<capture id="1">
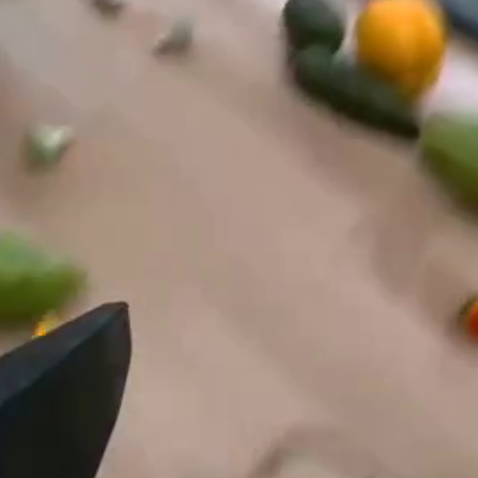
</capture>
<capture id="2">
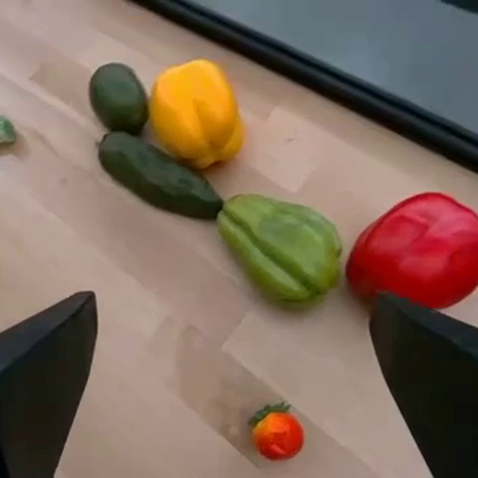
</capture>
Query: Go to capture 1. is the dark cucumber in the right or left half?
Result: right
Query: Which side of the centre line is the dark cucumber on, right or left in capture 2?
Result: left
